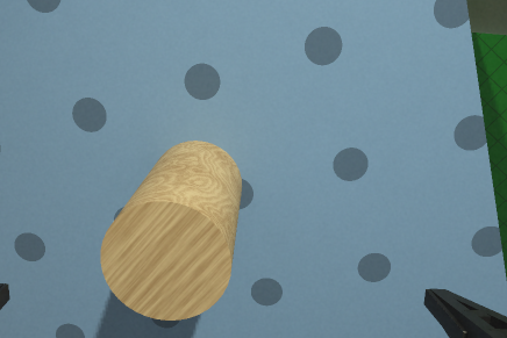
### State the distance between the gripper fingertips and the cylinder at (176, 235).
2.9 cm

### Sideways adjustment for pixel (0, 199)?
Left 9.8 cm

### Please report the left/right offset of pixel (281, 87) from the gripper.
Right 2.5 cm

